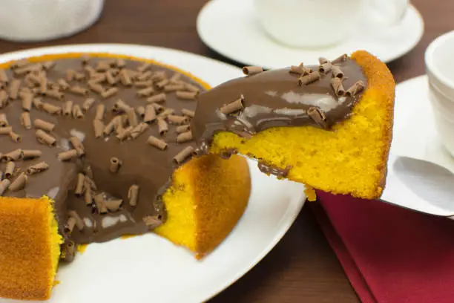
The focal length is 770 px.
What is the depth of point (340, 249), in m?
0.429
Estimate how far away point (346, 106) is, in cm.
37.7
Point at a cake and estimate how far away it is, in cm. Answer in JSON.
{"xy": [307, 122], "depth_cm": 37.9}
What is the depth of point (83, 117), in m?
0.470
